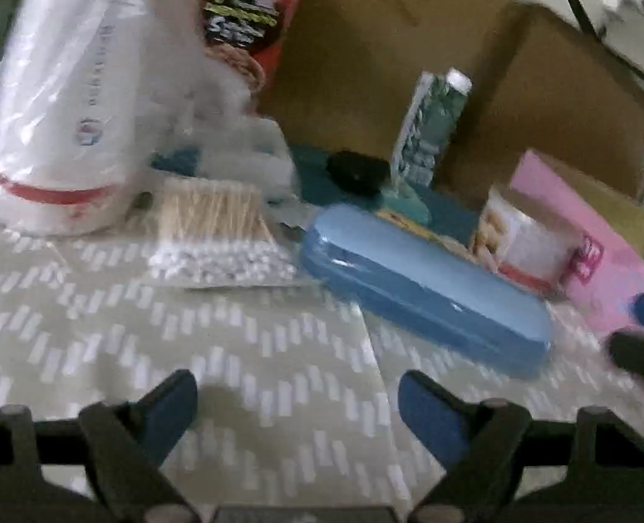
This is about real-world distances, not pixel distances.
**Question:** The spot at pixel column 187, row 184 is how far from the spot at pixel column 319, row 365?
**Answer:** approximately 113 mm

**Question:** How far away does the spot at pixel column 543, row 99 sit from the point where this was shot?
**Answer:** approximately 476 mm

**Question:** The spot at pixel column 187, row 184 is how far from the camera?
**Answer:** approximately 222 mm

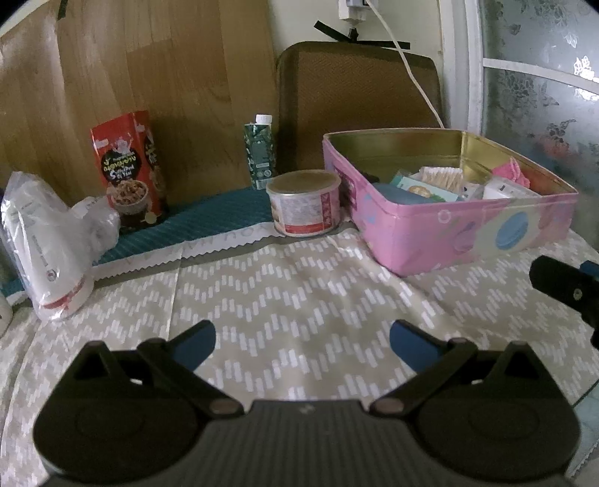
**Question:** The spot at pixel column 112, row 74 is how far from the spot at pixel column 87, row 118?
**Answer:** approximately 91 mm

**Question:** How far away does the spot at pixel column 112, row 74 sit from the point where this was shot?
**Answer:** approximately 307 mm

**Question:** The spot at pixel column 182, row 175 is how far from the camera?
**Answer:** approximately 449 mm

